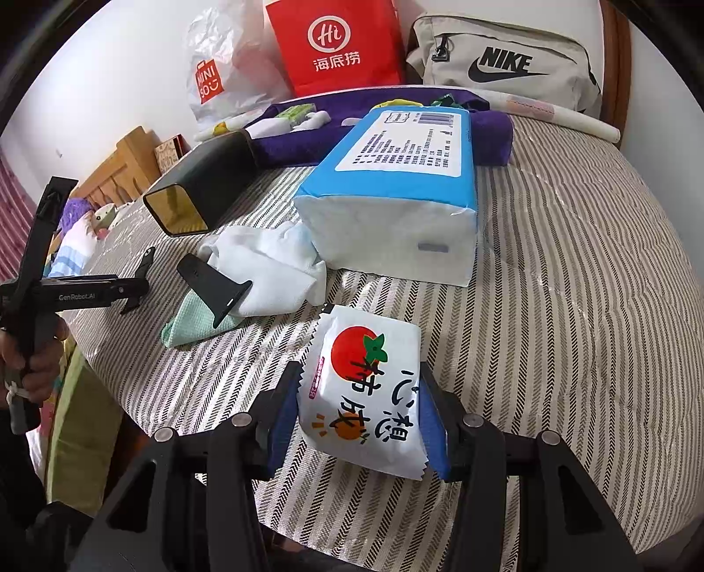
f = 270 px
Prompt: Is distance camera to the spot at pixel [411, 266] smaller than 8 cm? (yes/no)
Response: no

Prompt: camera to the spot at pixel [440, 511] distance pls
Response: 9 cm

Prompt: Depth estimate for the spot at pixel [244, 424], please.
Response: 7 cm

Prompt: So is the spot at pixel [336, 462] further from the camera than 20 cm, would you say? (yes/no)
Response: no

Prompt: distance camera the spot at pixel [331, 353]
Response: 10 cm

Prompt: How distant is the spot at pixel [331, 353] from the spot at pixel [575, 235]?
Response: 20 cm

